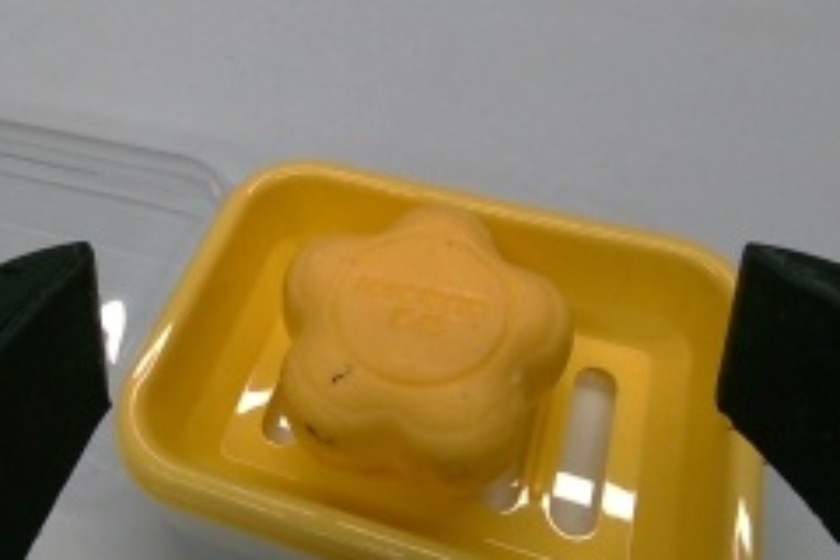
Question: The yellow soap dish near (183, 411) stays where it is. Does the orange soap need to be moved left or right to reach it? Answer in JSON.
Answer: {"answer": "left"}

Question: Does the orange soap measure over 3 cm across? Answer in JSON.
Answer: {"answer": true}

